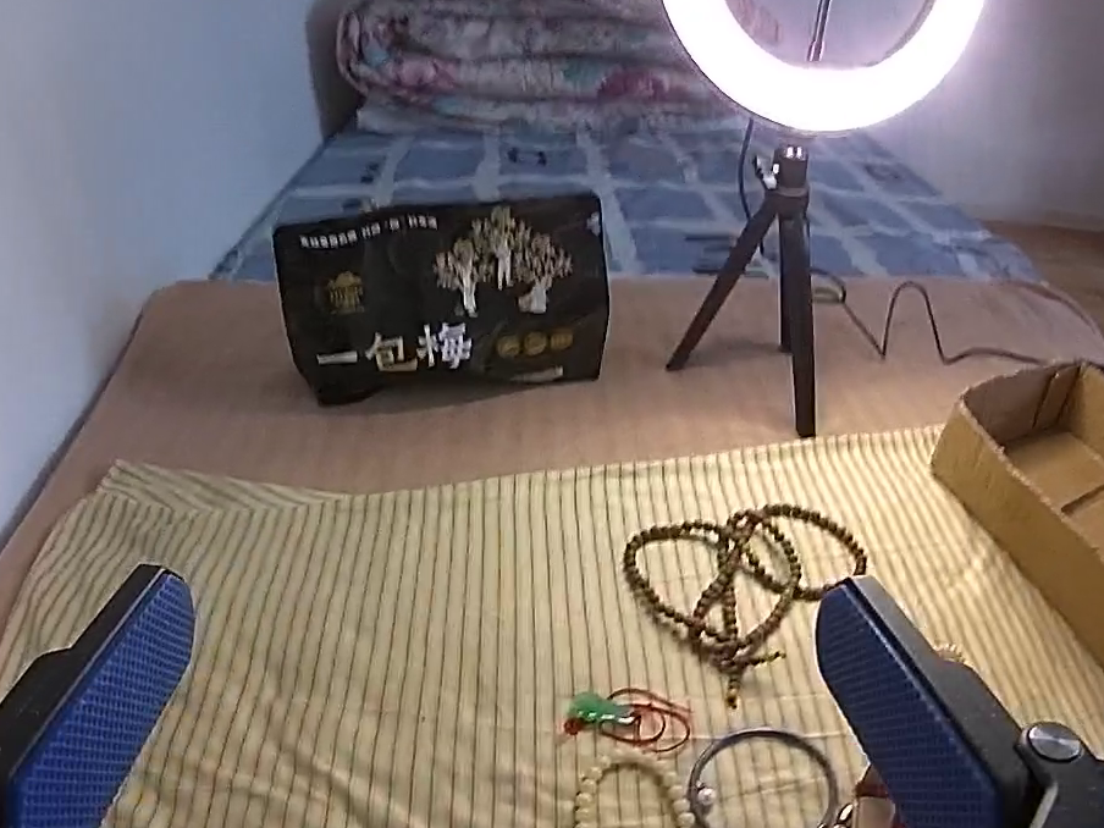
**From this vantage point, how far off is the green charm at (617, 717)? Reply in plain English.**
That's 32.8 centimetres.

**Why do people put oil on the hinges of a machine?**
Oil reduces friction, so the parts move smoothly and wear out more slowly.

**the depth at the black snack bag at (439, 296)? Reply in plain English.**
Estimated at 52.8 centimetres.

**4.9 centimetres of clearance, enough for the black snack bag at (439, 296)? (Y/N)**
N

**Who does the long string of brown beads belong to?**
I can't tell from the photo who owns the beads.

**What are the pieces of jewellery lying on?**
They are lying on a yellowish striped cloth.

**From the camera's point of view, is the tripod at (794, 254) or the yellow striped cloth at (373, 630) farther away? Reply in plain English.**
The tripod is further.

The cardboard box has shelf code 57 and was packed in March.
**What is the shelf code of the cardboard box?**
Shelf code 57.

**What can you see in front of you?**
I can see a lit ring light on a tripod, a black packet, a cardboard box, a string of brown beads, a green charm on a red cord, a pale beaded loop and a metal bangle.

